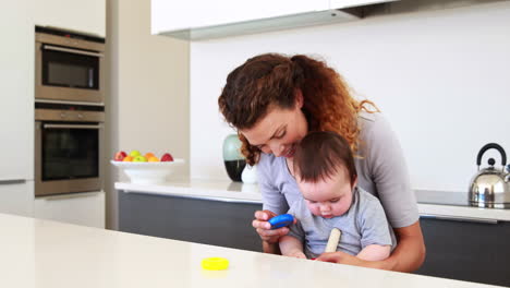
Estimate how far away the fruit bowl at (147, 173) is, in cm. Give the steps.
Endpoints: (111, 163), (184, 161)
Real span ≈ 37.7 cm
Span in the image = √((184 - 111)² + (163 - 161)²) = 73 px
Focal length ≈ 570 px
Depth = focal length × real span / span in the image = 570 × 37.7 / 73 = 294.4 cm
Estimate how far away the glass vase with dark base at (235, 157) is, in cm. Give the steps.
Endpoints: (228, 135), (239, 182)
Real span ≈ 25.3 cm
Span in the image = √((239 - 228)² + (182 - 135)²) = 48 px
Depth = focal length × real span / span in the image = 570 × 25.3 / 48 = 300.4 cm
